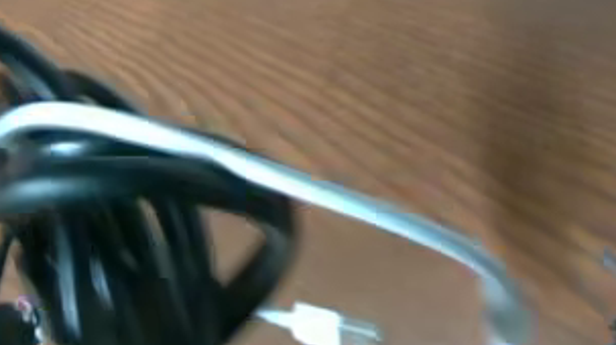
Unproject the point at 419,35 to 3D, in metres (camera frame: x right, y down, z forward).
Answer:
(0.070, -0.086, 0.408)

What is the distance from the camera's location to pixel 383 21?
1.405 ft

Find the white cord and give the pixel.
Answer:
(342, 201)

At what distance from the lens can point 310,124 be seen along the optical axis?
43.1cm

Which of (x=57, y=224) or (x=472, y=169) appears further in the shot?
(x=472, y=169)

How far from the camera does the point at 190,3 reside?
0.555 m

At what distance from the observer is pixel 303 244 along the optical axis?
401mm

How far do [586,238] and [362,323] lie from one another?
123 millimetres

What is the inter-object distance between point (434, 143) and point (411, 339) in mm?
109

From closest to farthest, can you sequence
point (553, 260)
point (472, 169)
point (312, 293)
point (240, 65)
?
point (553, 260) → point (472, 169) → point (312, 293) → point (240, 65)

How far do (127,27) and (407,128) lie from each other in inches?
12.79

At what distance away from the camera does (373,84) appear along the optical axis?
16.33 inches

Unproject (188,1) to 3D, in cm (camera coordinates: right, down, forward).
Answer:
(-10.3, -14.8, 55.8)

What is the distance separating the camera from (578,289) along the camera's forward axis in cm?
30.7

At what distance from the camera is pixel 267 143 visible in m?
0.446

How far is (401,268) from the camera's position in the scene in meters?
0.360

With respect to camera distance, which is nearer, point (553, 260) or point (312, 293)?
point (553, 260)

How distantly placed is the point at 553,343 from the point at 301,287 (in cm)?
14.4
